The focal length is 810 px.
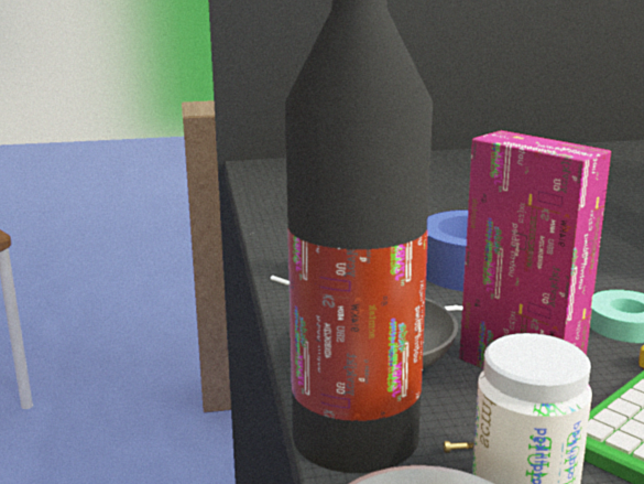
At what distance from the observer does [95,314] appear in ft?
8.491

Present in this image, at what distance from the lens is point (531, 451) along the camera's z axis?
455mm

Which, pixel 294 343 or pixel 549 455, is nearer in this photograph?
pixel 549 455

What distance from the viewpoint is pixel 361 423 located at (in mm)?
511

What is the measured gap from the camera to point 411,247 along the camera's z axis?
482 mm

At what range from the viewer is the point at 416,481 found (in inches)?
18.31

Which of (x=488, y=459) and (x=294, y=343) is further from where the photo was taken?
(x=294, y=343)

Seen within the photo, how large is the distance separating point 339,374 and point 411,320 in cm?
5.5

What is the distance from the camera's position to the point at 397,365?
0.504m

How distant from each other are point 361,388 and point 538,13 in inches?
37.25

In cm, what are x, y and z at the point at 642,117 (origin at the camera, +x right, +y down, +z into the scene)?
(54.0, -21.0, 136.5)

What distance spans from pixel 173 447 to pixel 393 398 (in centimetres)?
150.2

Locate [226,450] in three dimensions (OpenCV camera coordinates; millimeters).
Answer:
(-224, 487, 1893)

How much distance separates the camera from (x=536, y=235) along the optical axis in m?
0.580

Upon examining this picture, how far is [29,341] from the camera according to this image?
242.0cm

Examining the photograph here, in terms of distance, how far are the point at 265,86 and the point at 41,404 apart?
4.100 feet
